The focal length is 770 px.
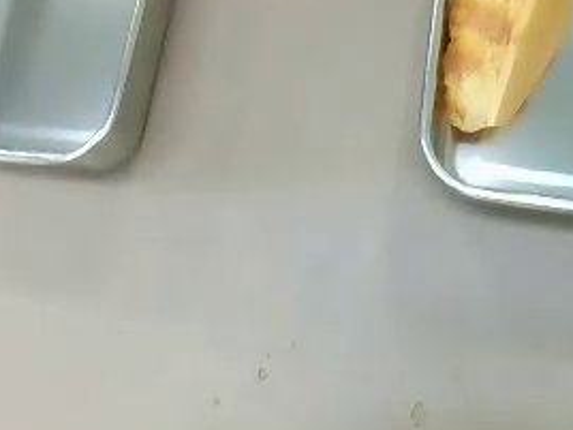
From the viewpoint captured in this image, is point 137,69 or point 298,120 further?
point 298,120

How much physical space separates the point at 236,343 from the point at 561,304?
6.24 inches

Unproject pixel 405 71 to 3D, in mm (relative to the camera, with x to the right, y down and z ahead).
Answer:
(58, -72, 380)

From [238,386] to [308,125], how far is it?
0.133m

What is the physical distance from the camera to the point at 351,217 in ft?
1.225

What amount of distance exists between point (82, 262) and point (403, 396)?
0.177 metres

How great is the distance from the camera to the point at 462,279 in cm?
35.9

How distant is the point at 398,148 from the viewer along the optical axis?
37.5 cm

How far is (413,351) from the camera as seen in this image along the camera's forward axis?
0.357 m

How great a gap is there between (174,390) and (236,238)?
0.081 m

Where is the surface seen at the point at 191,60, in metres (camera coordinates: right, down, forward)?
(-0.051, -0.081, 0.402)

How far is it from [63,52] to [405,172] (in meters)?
0.202

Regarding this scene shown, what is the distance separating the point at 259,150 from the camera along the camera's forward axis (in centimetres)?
38.7

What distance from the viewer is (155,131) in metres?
0.398

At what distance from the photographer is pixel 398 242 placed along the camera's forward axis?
1.205 feet

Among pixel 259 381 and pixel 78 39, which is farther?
pixel 78 39

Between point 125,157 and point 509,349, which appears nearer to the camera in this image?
point 509,349

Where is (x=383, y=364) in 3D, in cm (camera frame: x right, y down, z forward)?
(4.5, 7.1, 35.9)

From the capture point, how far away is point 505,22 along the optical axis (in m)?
0.314

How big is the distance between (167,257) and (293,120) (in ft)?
0.305

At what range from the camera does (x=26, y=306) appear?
39.5 cm

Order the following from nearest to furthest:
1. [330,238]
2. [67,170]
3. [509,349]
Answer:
[509,349] → [330,238] → [67,170]

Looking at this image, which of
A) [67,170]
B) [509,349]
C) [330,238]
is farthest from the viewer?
[67,170]
